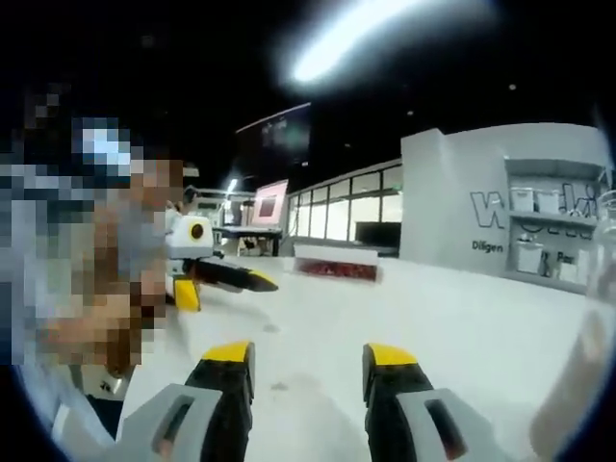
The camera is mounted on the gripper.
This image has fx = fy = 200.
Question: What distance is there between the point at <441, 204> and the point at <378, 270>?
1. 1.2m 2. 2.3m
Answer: 2. 2.3m

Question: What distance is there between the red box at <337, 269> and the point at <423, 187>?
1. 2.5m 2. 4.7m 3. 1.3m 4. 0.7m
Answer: 1. 2.5m

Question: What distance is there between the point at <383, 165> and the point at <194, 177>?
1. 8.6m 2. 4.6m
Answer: 2. 4.6m

